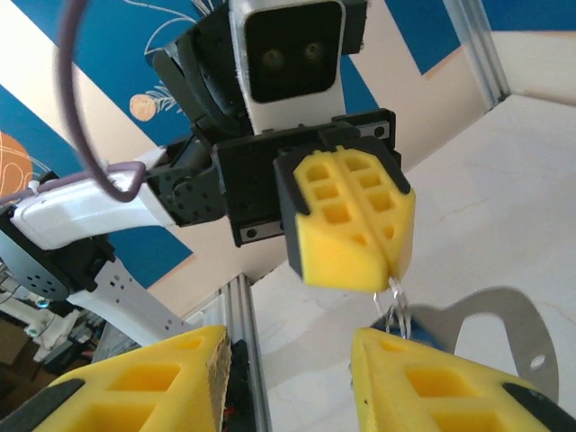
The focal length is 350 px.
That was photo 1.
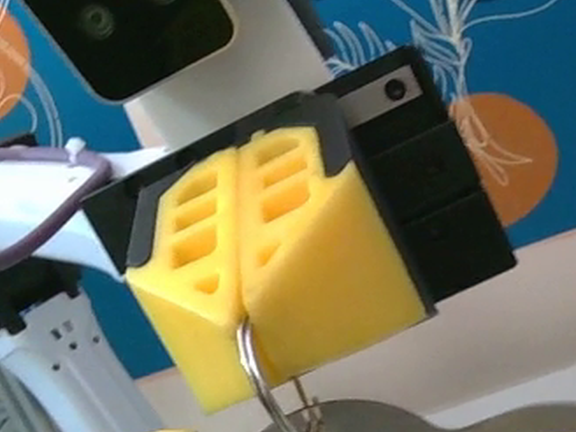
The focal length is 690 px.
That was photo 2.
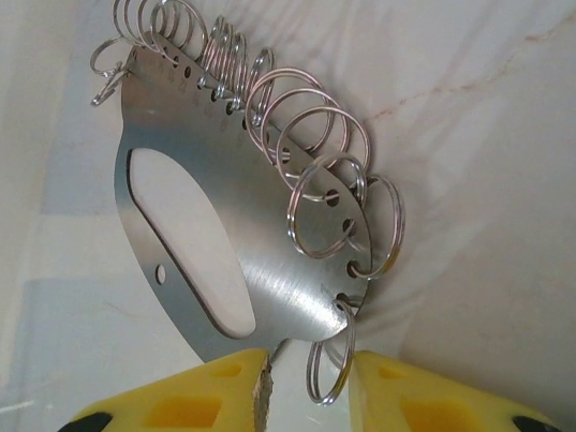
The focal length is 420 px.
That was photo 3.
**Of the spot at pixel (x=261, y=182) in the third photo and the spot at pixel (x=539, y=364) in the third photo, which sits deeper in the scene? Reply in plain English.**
The spot at pixel (x=261, y=182) in the third photo is deeper.

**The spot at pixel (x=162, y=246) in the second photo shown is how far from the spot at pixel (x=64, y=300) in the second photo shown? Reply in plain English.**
~39.5 cm

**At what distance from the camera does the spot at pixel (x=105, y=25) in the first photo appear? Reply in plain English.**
Depth: 60.7 cm.

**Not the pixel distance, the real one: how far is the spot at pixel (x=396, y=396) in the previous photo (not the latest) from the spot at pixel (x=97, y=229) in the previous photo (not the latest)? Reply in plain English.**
They're about 70.1 cm apart.

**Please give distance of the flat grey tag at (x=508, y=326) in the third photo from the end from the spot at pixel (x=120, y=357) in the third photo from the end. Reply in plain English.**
I'd say 48.1 cm.

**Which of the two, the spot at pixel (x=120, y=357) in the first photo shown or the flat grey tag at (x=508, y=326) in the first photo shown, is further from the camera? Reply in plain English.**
The flat grey tag at (x=508, y=326) in the first photo shown is the farther one.

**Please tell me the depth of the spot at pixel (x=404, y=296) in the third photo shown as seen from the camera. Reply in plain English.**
It's roughly 9.1 cm from the lens.

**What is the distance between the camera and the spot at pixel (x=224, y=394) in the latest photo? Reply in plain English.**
Somewhere near 7.1 cm.

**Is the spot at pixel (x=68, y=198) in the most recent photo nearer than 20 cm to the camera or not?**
No.

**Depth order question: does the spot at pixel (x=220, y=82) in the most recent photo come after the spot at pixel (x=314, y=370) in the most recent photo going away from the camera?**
Yes.

